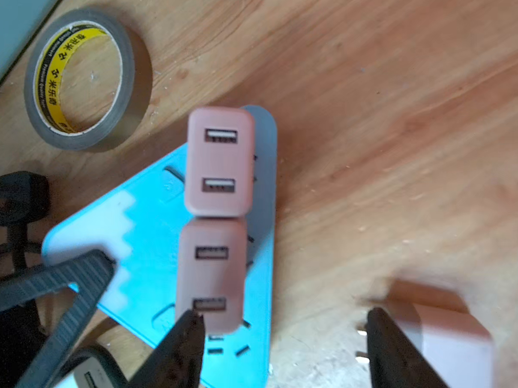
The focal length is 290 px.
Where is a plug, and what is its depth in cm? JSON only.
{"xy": [222, 128], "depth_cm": 11.7}
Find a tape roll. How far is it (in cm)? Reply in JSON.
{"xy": [82, 25], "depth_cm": 21.2}
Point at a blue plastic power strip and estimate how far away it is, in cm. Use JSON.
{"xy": [133, 223], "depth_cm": 14.7}
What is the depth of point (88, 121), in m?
0.223
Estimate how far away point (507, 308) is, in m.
0.154
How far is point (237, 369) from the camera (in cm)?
14.8
